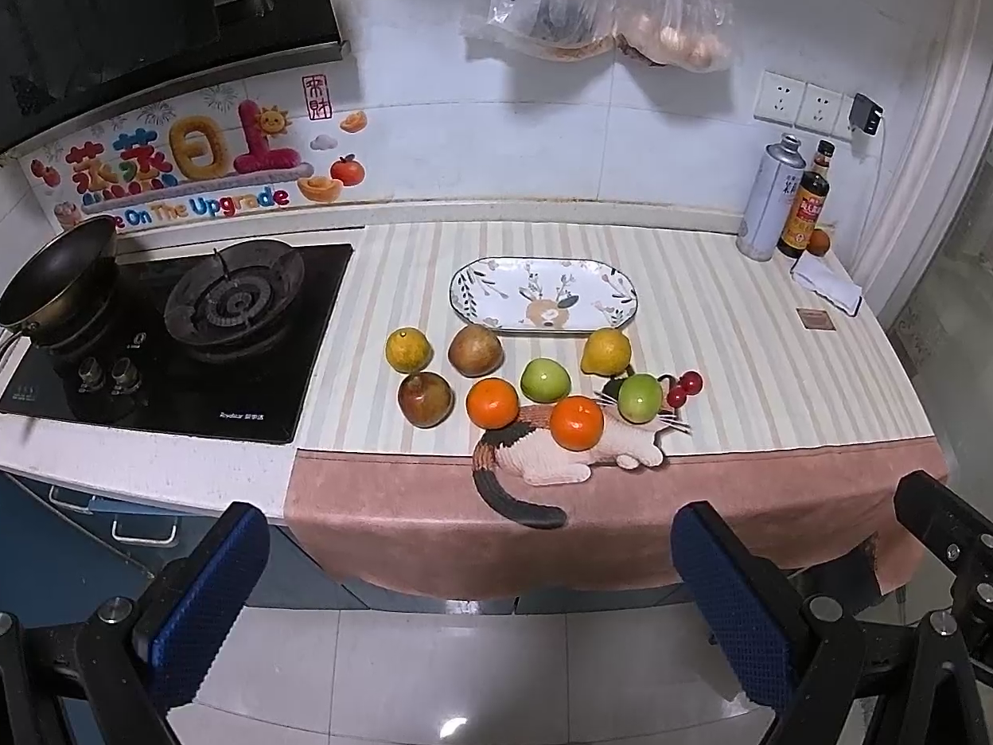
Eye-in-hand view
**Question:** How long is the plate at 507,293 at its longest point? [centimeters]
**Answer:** Estimated 28.0 centimeters.

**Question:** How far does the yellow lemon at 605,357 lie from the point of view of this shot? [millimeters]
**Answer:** Maybe 603 millimeters.

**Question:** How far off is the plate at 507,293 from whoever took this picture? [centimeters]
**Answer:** 73.3 centimeters from the camera.

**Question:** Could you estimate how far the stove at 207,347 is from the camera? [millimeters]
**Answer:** About 676 millimeters from the camera.

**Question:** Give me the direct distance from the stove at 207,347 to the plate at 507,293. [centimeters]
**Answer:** They're about 47.2 centimeters apart.

